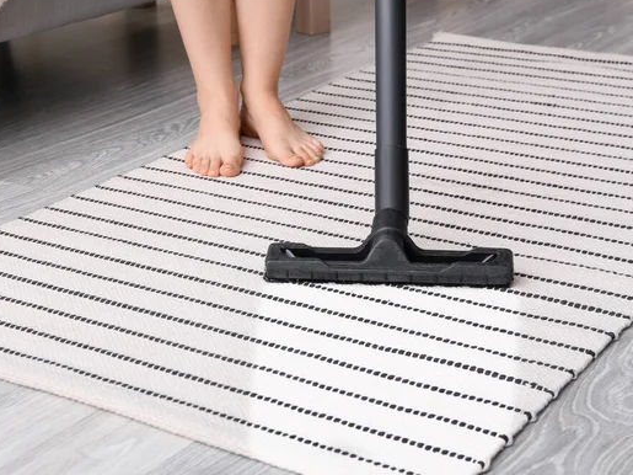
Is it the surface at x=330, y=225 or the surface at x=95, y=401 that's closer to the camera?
the surface at x=95, y=401

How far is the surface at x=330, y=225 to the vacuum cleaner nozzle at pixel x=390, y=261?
about 20 cm

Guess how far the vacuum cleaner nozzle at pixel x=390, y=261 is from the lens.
about 212 cm

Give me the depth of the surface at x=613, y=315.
about 205 cm

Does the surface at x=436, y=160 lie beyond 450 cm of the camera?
no

